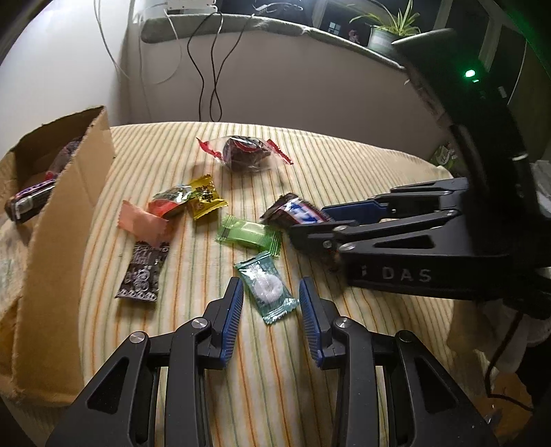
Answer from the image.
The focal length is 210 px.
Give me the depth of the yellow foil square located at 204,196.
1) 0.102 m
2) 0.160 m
2
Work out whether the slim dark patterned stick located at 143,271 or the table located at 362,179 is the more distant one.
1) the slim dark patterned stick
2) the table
2
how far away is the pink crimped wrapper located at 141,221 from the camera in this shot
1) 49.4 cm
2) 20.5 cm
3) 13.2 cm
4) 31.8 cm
3
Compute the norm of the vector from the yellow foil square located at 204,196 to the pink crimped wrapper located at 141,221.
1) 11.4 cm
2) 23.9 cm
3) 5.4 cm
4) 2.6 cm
3
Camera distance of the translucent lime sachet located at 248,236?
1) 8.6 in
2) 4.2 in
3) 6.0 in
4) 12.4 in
3
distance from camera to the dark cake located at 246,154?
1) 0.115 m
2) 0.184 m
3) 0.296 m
2
